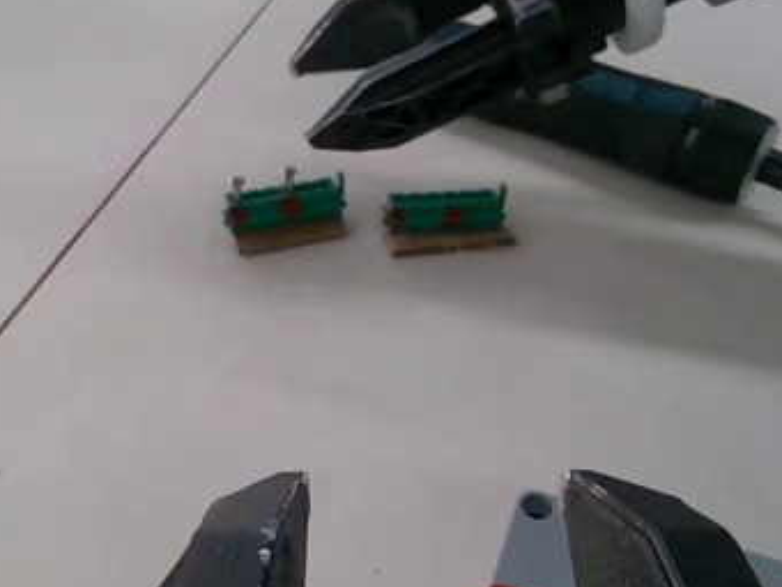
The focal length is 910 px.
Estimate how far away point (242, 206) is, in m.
0.34
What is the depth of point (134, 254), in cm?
35.3
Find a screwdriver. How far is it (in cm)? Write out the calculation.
Location: (668, 132)
Edge pixels: (691, 191), (721, 99)
Span in pixels = √((721 - 691)² + (191 - 99)²) = 97 px
Real span ≈ 3.7 cm
Depth = focal length × real span / span in pixels = 910 × 3.7 / 97 = 34.7 cm
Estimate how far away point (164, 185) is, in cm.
38.4
